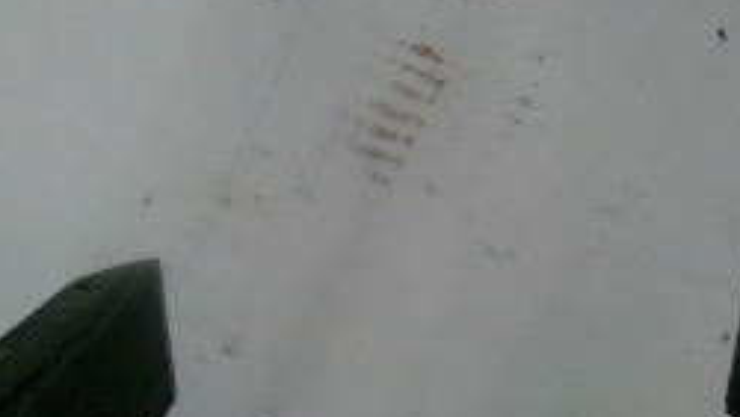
**Question:** depth of pixel (475, 409)
Use a full sentence.
**Answer:** Seen from the camera, pixel (475, 409) lies at a depth of 318 millimeters.

**Question:** distance from camera to pixel (596, 34)? Use a full sentence.
**Answer:** From the lens, pixel (596, 34) is about 316 millimeters away.

**Question:** Distance from pixel (131, 255) to pixel (134, 134)? Use a full sentence.
**Answer:** The distance from pixel (134, 134) to pixel (131, 255) is 62 millimeters.

**Question:** How far does the camera sit from pixel (131, 119)? Use a full sentence.
**Answer:** The z-distance from the camera to pixel (131, 119) is 334 millimeters.

**Question:** I'm wondering how far pixel (596, 34) is from pixel (131, 119). Use a full sentence.
**Answer:** The straight-line distance between pixel (131, 119) and pixel (596, 34) is 236 millimeters.

**Question:** Estimate depth: pixel (131, 255). Use a full sentence.
**Answer:** The depth of pixel (131, 255) is 334 millimeters.

**Question:** Distance of pixel (557, 347) from the lens? Use a full sentence.
**Answer:** Seen from the camera, pixel (557, 347) lies at a depth of 315 millimeters.

